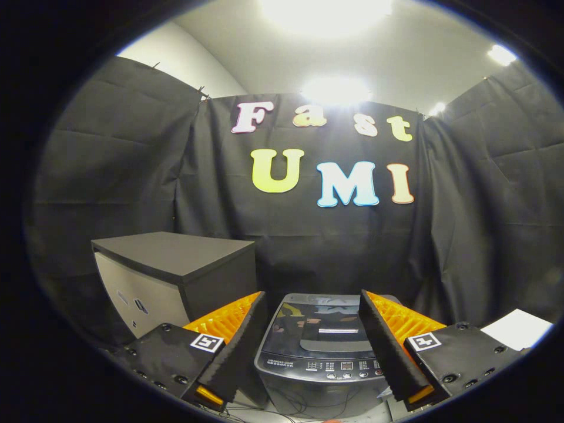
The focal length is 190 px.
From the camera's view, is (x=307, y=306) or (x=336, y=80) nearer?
(x=307, y=306)

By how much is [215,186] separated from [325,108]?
3.255ft

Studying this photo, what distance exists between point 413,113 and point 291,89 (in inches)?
75.04

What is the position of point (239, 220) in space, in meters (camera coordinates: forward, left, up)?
(1.117, 0.253, -0.059)

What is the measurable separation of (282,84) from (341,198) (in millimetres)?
2360

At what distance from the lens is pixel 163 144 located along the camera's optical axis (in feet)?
3.160

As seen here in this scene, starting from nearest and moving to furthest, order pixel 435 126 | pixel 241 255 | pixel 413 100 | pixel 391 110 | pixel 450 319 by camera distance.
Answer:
pixel 241 255 → pixel 450 319 → pixel 435 126 → pixel 391 110 → pixel 413 100

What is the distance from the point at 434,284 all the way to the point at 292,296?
0.928 metres

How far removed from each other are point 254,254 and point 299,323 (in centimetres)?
27.1

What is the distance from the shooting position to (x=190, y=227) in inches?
42.35

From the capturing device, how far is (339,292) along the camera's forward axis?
0.998 m

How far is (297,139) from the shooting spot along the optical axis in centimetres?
119.5

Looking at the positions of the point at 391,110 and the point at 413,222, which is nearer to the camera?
the point at 413,222

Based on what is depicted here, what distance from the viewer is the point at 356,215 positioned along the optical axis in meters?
1.058

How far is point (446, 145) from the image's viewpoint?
0.883 metres

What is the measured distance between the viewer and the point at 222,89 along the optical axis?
165.9 centimetres

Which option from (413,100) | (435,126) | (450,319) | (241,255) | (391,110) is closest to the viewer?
(241,255)

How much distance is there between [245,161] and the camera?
3.842 feet

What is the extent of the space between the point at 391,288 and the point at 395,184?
30.61 inches

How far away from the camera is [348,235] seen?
1045 millimetres

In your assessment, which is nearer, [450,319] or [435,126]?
[450,319]

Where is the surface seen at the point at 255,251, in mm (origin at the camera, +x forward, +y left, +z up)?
(1094, 157, -261)

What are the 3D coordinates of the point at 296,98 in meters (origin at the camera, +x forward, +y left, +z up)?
(1.238, -0.068, 0.991)
